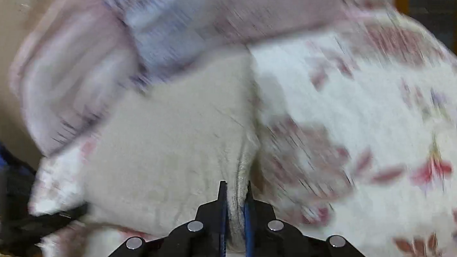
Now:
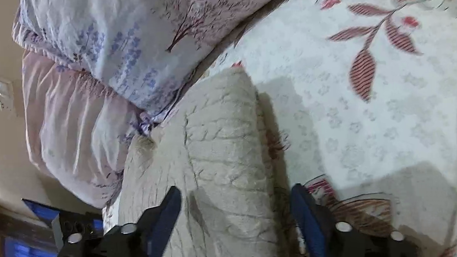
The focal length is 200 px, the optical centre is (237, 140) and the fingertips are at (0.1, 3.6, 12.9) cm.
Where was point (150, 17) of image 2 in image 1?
[205, 8]
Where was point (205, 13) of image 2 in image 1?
[237, 23]
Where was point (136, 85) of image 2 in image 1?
[160, 47]
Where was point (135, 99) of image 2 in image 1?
[148, 58]
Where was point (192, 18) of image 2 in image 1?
[228, 22]
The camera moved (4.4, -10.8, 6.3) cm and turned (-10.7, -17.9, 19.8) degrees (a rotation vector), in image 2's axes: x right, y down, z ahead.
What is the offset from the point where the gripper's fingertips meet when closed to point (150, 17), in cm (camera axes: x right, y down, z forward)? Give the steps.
Match in image 1: (205, 8)
Lens distortion: noticeable, but triangulation still works here
Corrected for the turn = (205, 8) rotated by (10.7, 17.9, -19.8) degrees = (212, -35)
Parallax in x = 212 - 150 = 62 px
Pixels from centre = 212 - 237 = -25 px
Depth = (focal length * move right - pixels from centre * move ahead) / parallax = (200 * 4.4 - (-25) * 6.3) / 62 = (880 - (-157.5)) / 62 = 1037.5 / 62 = 16.7 cm
Right of the camera ~ -9.2 cm
Down from the camera ~ -13.0 cm
Offset = (right, down, depth) - fingertips = (-9.2, -13.0, 16.7) - (0.1, 3.6, 12.9) = (-9.3, -16.6, 3.8) cm
Would the fingertips close on that exact spot? no
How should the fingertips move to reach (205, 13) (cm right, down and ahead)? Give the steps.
Match in image 1: (237, 23)
Lens distortion: too large to triangulate
Depth by eye ~ 18.4 cm
Right of the camera ~ -3.5 cm
Down from the camera ~ -13.9 cm
Offset = (right, down, depth) - fingertips = (-3.5, -13.9, 18.4) - (0.1, 3.6, 12.9) = (-3.6, -17.5, 5.5) cm
Would the fingertips close on that exact spot? no
